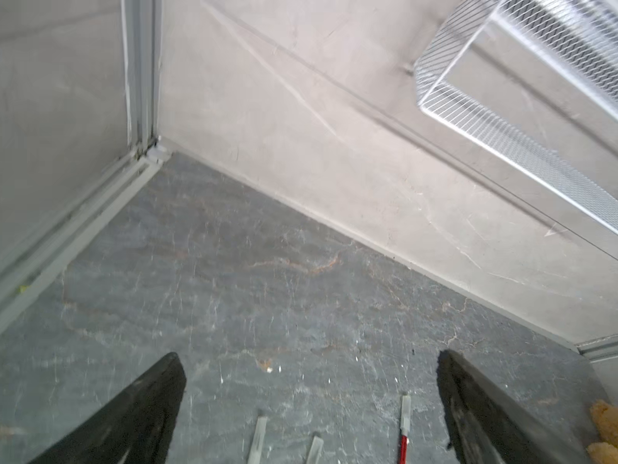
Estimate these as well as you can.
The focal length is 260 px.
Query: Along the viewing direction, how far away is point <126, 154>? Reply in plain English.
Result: Seen from the camera, point <126, 154> lies at a depth of 44.7 cm.
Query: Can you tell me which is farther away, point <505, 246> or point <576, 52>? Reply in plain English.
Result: Between point <505, 246> and point <576, 52>, the more distant from the lens is point <505, 246>.
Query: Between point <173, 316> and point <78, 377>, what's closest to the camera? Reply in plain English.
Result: Of point <78, 377> and point <173, 316>, the one nearer the lens is point <78, 377>.
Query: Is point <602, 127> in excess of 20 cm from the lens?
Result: Yes.
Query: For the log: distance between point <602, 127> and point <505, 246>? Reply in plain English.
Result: The estimated distance from point <505, 246> to point <602, 127> is 24.3 cm.
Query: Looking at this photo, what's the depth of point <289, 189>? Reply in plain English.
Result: The camera is separated from point <289, 189> by 51.8 cm.
